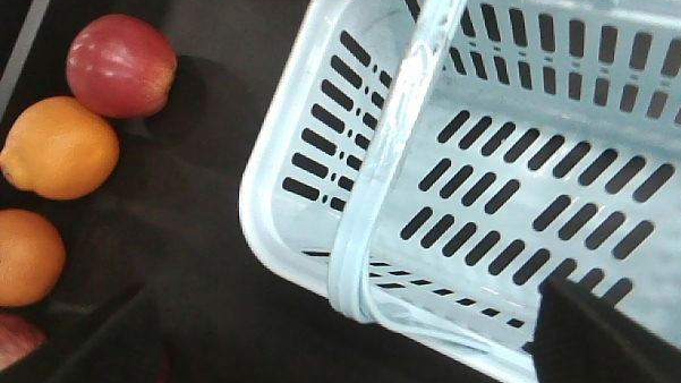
What's the remaining forward stroke to the red apple at pixel (120, 65)? Give it in centimetres.

38.0

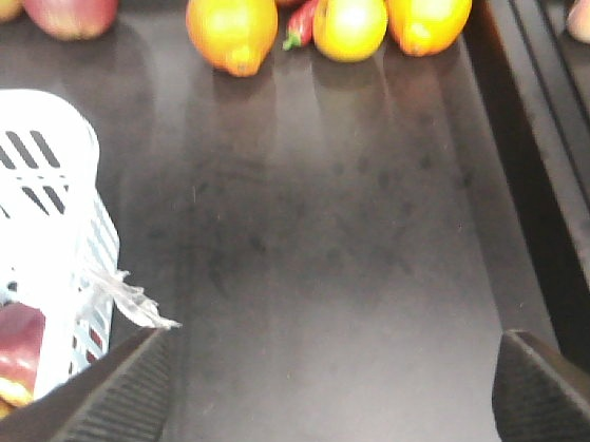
What's the remaining forward stroke to the apple at pixel (20, 353)? Give it in centimetres.

19.5

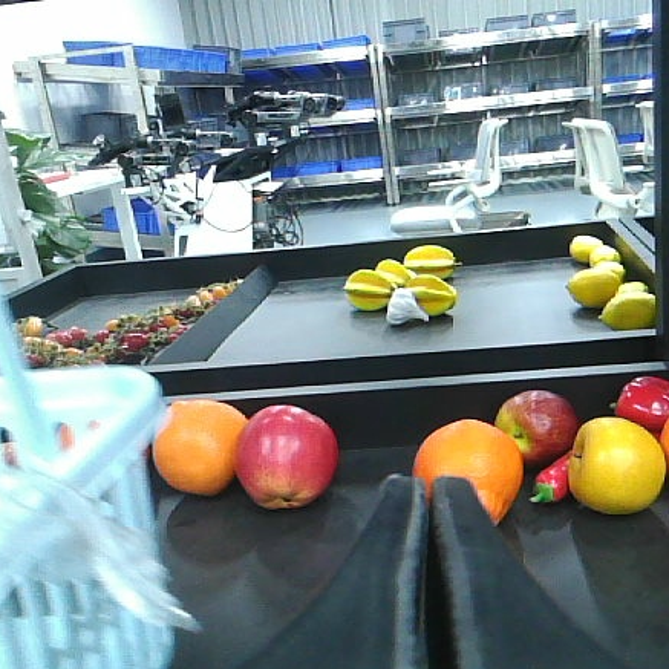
What's the remaining forward stroke to the basket at pixel (31, 505)? Give it in centimetres.

16.2

